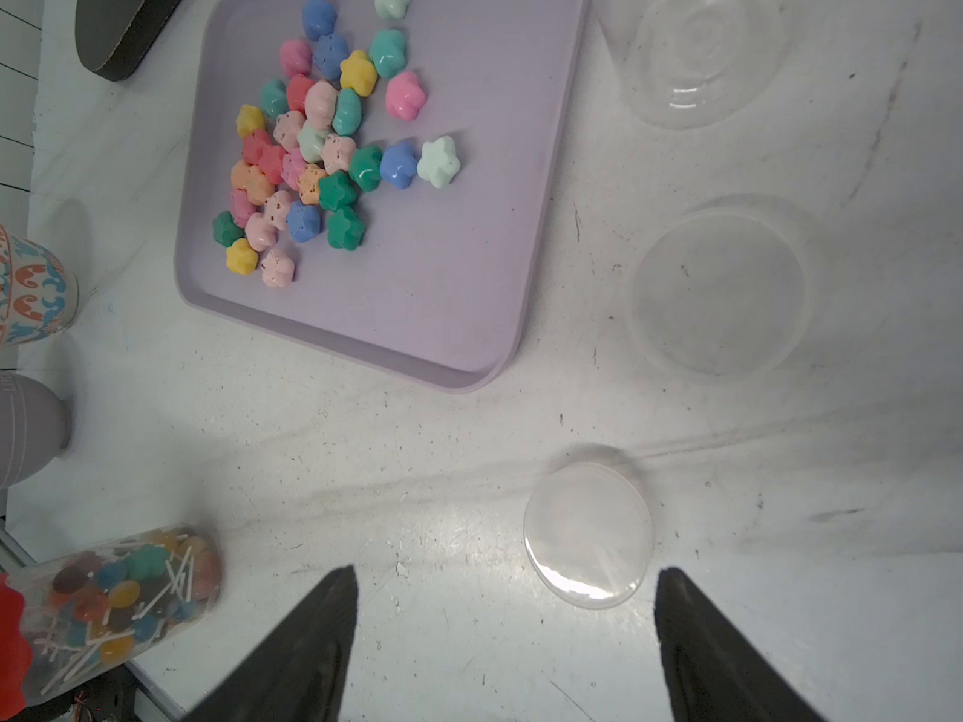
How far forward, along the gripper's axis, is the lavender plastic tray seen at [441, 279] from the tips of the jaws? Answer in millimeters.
~155 mm.
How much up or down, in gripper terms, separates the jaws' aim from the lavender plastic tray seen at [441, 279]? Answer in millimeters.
25 mm up.
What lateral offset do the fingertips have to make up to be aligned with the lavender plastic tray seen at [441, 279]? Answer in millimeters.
36 mm left.
